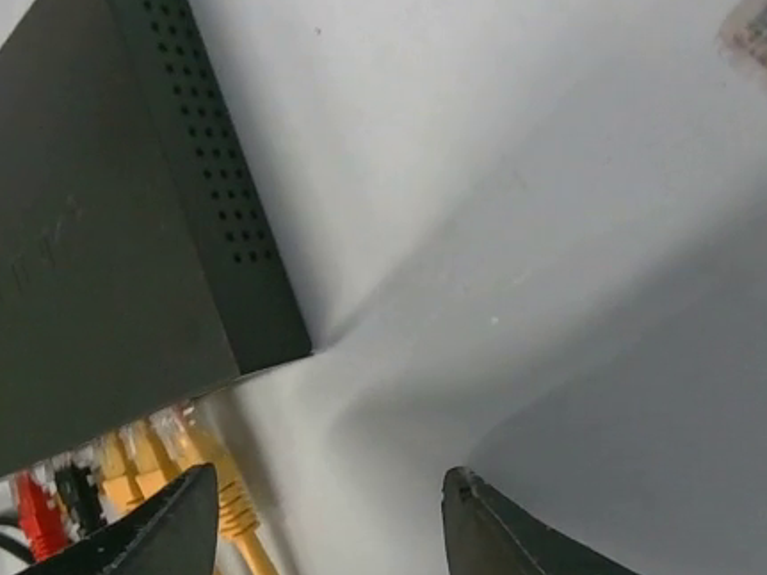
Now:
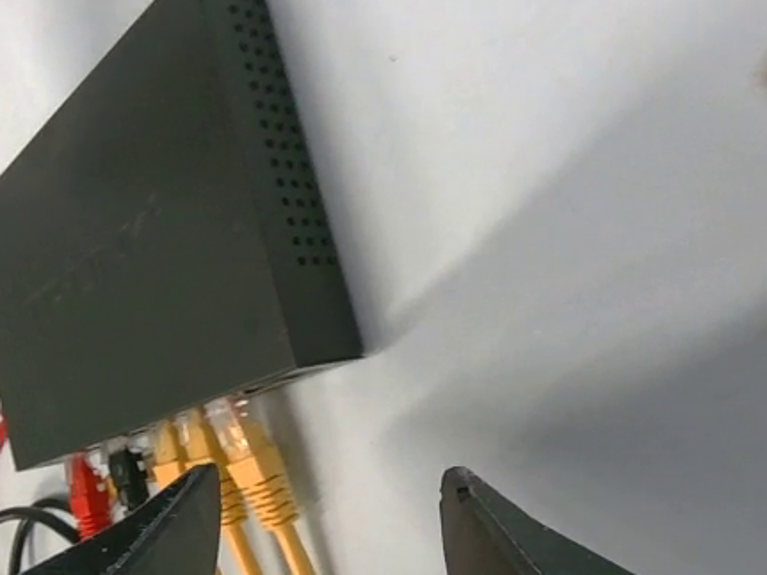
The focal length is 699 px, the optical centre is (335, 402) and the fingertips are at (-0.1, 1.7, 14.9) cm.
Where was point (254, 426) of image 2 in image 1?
[204, 434]
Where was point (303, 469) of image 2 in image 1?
[259, 474]
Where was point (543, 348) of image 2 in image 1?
[500, 336]
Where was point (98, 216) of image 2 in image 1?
[16, 220]
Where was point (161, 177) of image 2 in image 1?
[78, 174]
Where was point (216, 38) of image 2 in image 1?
[124, 17]
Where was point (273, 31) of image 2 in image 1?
[187, 5]
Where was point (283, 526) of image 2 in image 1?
[244, 535]
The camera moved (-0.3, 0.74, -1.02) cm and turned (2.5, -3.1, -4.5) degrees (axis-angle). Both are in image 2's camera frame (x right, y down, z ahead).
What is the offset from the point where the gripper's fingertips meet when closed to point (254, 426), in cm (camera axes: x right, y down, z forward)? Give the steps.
Same point in image 1: (204, 434)
Lens distortion: small
Without the rotation = (204, 434) rotated by (-2.5, 3.1, 4.5) degrees = (239, 455)
Parallax in y = 455 − 426 = 29 px
Pixels from centre = 455 − 402 = 53 px
Depth = (focal length × move down − pixels from centre × move ahead) ÷ parallax = (699 × 0.74 − 53 × (-1.02)) ÷ 29 = (517.26 − (-54.06)) ÷ 29 = 571.32 ÷ 29 = 19.7 cm
Right of the camera = (x − centre x) × depth ÷ focal length = (254 − 335) × 19.7 ÷ 699 = -2.3 cm
Down from the camera = (y − centre y) × depth ÷ focal length = (426 − 402) × 19.7 ÷ 699 = 0.7 cm
From the fingertips = (right, down, depth) − fingertips = (-2.3, 0.7, 19.7) − (-0.1, 1.7, 14.9) = (-2.2, -1.0, 4.8) cm
Between the fingers? no
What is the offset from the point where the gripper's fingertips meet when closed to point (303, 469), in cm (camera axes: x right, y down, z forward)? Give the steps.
Same point in image 1: (259, 474)
Lens distortion: small
Without the rotation = (259, 474) rotated by (-2.5, 3.1, 4.5) degrees = (290, 500)
Parallax in y = 500 − 469 = 31 px
Pixels from centre = 500 − 402 = 98 px
Depth = (focal length × move down − pixels from centre × move ahead) ÷ parallax = (699 × 0.74 − 98 × (-1.02)) ÷ 31 = (517.26 − (-99.96)) ÷ 31 = 617.22 ÷ 31 = 19.9 cm
Right of the camera = (x − centre x) × depth ÷ focal length = (303 − 335) × 19.9 ÷ 699 = -0.9 cm
Down from the camera = (y − centre y) × depth ÷ focal length = (469 − 402) × 19.9 ÷ 699 = 1.9 cm
From the fingertips = (right, down, depth) − fingertips = (-0.9, 1.9, 19.9) − (-0.1, 1.7, 14.9) = (-0.8, 0.2, 5.0) cm
Between the fingers? no
